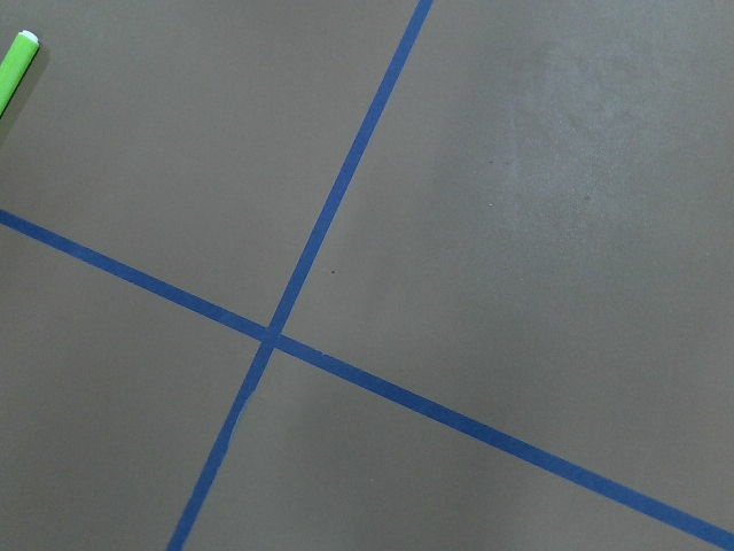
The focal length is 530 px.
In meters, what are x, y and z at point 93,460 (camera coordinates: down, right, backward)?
(0.128, -0.188, -0.362)

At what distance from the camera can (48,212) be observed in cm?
40.1

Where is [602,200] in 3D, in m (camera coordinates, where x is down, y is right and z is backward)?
(-0.048, 0.154, -0.345)

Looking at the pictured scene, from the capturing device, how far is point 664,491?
310mm

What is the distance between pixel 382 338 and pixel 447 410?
6.2 centimetres

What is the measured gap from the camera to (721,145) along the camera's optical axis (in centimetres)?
34.2

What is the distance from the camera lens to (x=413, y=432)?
0.335m

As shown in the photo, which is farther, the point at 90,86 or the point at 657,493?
the point at 90,86

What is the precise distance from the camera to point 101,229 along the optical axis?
39.2 cm

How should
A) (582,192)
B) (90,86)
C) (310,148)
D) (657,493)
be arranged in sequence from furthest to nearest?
(90,86) → (310,148) → (582,192) → (657,493)

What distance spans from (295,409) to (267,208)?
14.0cm

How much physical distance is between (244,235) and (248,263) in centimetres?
2.0

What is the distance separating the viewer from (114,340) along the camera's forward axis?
375 millimetres

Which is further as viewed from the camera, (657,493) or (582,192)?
(582,192)

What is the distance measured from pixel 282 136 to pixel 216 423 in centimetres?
20.6

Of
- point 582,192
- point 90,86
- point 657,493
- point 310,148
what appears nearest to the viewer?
point 657,493

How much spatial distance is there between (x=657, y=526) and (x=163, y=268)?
14.06 inches

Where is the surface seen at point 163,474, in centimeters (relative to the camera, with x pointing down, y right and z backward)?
(13.4, -13.6, -35.3)

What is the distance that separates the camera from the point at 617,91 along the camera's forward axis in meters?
0.358

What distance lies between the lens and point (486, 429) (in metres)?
0.329

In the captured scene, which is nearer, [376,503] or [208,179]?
[376,503]

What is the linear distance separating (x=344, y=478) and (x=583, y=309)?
7.29 inches

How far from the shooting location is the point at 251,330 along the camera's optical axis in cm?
36.2
